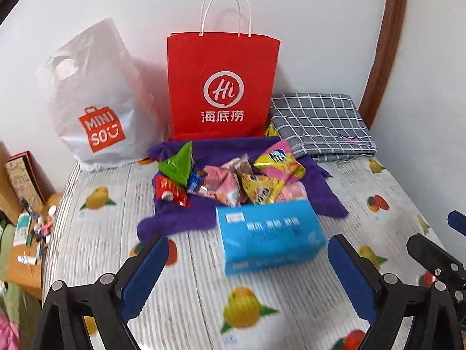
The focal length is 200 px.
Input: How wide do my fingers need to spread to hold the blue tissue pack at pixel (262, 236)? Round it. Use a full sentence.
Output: Measured across, the blue tissue pack at pixel (262, 236) comes to 10 cm.
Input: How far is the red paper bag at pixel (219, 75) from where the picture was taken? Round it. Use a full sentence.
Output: Looking through the camera, the red paper bag at pixel (219, 75) is about 37 cm away.
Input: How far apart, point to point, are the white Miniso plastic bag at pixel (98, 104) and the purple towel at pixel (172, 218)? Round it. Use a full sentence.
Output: The segment joining the white Miniso plastic bag at pixel (98, 104) and the purple towel at pixel (172, 218) has a length of 26 cm.
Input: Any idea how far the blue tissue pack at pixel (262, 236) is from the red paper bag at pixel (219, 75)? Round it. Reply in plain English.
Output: Straight-line distance, the blue tissue pack at pixel (262, 236) to the red paper bag at pixel (219, 75): 31 cm.
